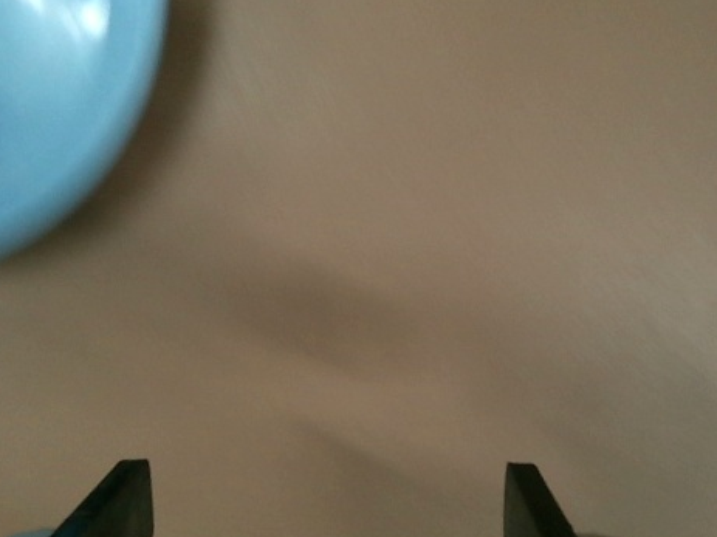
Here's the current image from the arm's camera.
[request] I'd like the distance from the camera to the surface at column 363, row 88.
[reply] 21cm
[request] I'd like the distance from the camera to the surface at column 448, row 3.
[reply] 21cm
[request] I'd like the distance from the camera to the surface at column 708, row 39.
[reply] 20cm
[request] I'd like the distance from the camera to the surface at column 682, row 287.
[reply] 22cm
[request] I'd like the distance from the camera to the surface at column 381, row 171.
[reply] 22cm
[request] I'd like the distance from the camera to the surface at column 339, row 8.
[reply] 21cm
